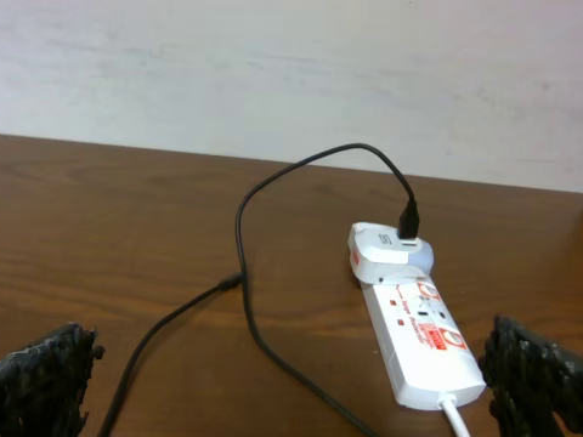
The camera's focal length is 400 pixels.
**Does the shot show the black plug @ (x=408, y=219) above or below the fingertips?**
above

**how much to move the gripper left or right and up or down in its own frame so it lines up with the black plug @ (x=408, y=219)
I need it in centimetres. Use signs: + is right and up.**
[11.5, -7.8]

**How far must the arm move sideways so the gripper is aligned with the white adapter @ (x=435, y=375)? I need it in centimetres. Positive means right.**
10.7

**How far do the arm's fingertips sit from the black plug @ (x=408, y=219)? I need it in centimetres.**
28.7

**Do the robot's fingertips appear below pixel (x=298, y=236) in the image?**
yes

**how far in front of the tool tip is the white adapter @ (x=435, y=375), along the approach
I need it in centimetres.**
13.0

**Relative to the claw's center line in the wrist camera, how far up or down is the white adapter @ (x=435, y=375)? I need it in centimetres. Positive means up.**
-14.2

